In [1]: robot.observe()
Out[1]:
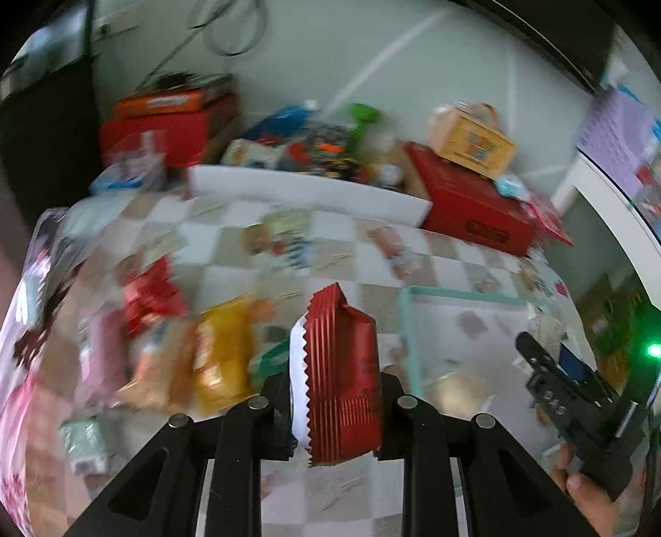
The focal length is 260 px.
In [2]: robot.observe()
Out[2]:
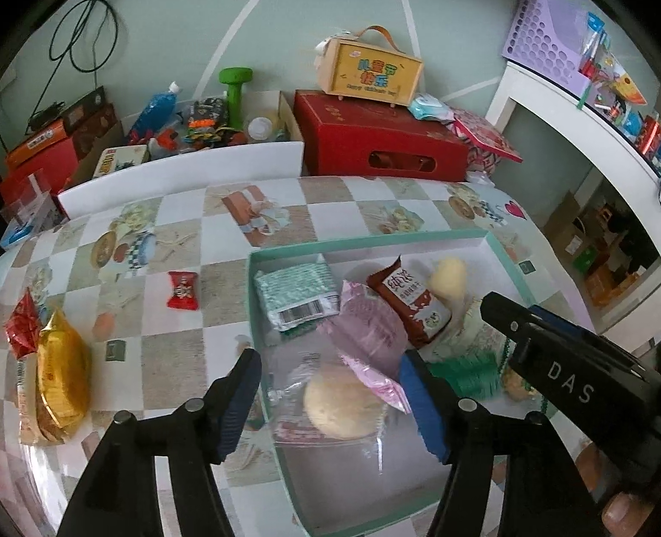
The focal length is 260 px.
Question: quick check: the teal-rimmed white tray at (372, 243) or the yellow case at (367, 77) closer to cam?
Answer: teal-rimmed white tray

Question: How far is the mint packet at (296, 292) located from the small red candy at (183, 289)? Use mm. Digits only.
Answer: 101

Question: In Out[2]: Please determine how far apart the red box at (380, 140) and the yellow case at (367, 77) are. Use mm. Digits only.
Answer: 184

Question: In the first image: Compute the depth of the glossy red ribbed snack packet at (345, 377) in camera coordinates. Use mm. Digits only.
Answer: 74

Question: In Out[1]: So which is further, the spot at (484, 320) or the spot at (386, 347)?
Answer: spot at (484, 320)

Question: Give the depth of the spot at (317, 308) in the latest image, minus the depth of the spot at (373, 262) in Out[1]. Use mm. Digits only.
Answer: -154

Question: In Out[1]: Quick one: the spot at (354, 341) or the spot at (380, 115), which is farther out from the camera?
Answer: spot at (380, 115)

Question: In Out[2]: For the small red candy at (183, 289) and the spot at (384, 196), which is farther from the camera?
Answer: spot at (384, 196)

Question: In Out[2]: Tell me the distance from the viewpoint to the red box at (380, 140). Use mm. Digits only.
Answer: 413

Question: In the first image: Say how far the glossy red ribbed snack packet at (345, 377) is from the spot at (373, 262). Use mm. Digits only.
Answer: 283

